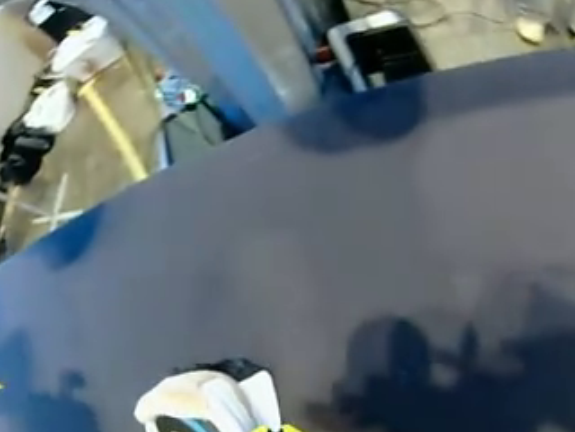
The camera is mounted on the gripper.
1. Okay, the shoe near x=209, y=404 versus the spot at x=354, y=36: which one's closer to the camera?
The shoe near x=209, y=404.
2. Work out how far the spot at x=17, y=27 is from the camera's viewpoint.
78.9 inches.
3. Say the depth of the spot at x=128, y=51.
79.9 inches.
